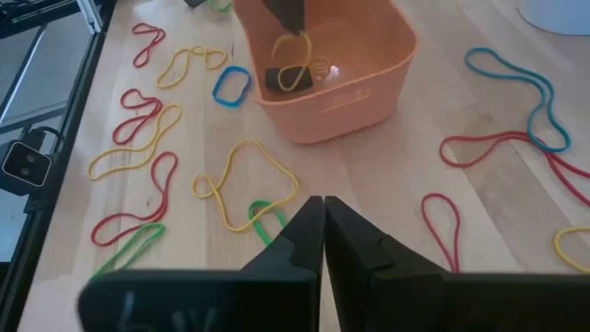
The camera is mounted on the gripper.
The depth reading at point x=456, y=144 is 26.8 centimeters.
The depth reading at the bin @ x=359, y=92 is 23.9 centimeters.
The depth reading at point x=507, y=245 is 21.7 centimeters.
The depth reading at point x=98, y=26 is 53.1 centimeters.
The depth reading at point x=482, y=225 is 22.8 centimeters.
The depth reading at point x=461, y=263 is 21.8 centimeters.
